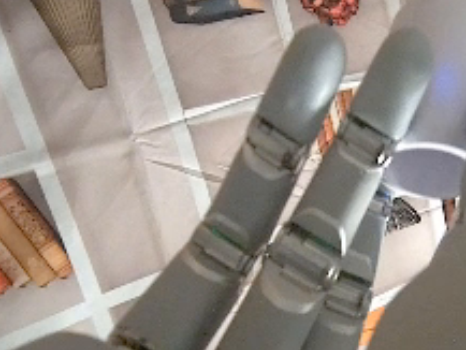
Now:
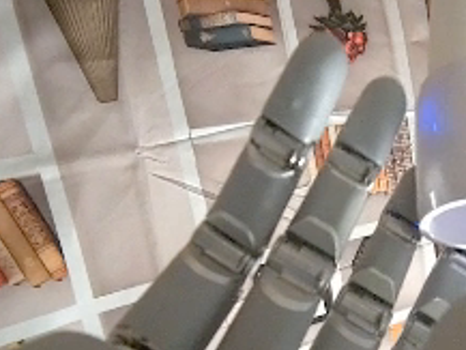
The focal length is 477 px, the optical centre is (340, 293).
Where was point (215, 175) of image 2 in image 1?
[215, 156]
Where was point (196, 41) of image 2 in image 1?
[182, 16]
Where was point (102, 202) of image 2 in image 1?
[100, 195]
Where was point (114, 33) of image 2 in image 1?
[96, 14]
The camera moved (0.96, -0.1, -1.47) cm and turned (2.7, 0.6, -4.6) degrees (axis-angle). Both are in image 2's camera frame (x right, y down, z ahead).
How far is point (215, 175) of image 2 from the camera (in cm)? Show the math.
Same point in image 1: (215, 156)
Lens distortion: small, but non-square pixels can throw off triangulation
Estimated depth ≈ 60.8 cm
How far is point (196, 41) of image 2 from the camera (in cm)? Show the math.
Same point in image 1: (182, 16)
Lens distortion: small, but non-square pixels can throw off triangulation
Estimated depth ≈ 58.2 cm
